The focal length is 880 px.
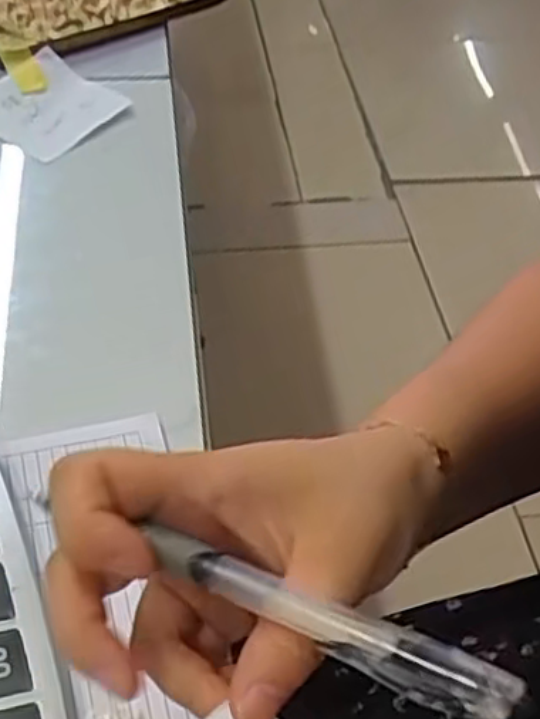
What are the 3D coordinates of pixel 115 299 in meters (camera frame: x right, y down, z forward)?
(-0.082, -0.031, 0.467)

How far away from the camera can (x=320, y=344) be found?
1817mm

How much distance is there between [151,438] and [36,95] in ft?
0.980

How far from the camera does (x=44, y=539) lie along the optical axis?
350mm

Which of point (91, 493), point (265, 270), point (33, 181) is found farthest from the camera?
point (265, 270)

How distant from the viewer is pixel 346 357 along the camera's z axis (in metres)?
1.864

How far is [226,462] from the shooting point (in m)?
0.240

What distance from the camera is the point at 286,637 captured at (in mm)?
216

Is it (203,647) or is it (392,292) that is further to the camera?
(392,292)

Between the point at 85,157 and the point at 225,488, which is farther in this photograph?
the point at 85,157

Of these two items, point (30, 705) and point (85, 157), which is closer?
point (30, 705)

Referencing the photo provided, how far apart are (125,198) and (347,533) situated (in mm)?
331

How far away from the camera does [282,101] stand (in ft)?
6.780

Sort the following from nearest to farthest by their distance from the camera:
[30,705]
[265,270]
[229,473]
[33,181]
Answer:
[229,473], [30,705], [33,181], [265,270]

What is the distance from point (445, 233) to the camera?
6.295 ft

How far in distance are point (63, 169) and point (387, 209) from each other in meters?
1.386

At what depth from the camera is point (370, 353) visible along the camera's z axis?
1877 mm

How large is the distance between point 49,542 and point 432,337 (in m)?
1.666

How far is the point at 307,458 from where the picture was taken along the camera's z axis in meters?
0.249

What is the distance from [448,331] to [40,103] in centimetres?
149.6

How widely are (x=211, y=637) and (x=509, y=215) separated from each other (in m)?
1.871

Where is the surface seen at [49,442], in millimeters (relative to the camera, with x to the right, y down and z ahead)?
(-99, 37, 385)

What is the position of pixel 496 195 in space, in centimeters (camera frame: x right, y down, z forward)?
(47.7, -34.1, 197.4)
